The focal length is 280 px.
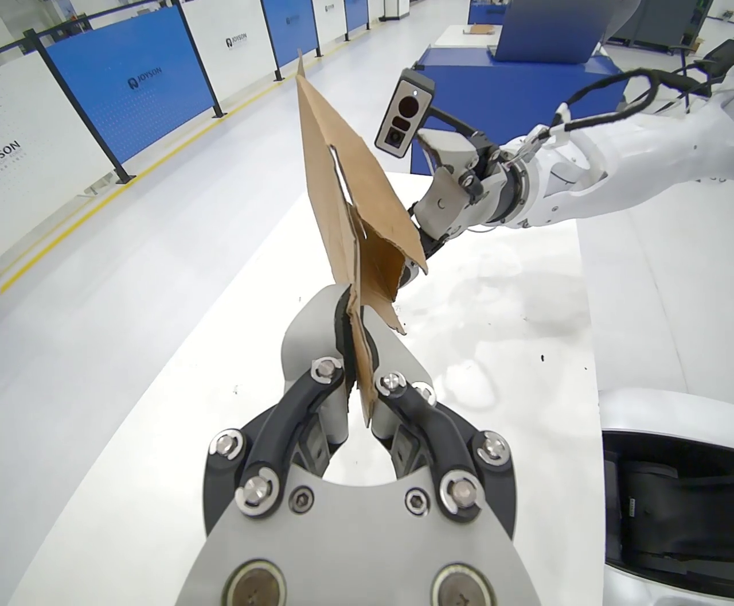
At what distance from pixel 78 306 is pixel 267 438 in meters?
1.970

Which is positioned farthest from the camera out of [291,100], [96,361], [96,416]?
[291,100]

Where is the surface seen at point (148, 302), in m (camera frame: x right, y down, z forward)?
(-1.063, -0.043, 1.360)

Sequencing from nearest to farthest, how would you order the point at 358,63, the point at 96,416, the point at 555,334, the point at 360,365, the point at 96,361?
the point at 360,365
the point at 555,334
the point at 96,416
the point at 96,361
the point at 358,63

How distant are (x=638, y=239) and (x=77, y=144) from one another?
3.678m

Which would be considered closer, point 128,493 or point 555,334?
point 128,493

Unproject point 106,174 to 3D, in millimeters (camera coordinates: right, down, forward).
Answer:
(-2013, -1087, 2059)

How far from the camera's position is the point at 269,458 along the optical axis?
65 millimetres

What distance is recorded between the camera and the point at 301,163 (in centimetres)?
215.8

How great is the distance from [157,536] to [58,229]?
2.646 m

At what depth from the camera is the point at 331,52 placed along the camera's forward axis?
439.4cm

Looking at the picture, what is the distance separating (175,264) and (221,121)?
7.618 feet

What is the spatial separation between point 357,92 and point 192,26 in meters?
1.770

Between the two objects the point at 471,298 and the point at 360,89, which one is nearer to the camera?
the point at 471,298

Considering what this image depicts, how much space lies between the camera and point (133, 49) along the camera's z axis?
2014 mm

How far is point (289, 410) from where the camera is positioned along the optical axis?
0.077m

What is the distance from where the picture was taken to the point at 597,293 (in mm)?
1200

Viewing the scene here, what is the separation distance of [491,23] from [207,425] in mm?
3038

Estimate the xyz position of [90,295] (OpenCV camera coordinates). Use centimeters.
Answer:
(-145.9, -8.1, 142.2)

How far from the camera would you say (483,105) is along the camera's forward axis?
847mm

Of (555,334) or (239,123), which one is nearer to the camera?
(555,334)

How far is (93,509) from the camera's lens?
0.299 metres

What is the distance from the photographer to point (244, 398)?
1.227 feet
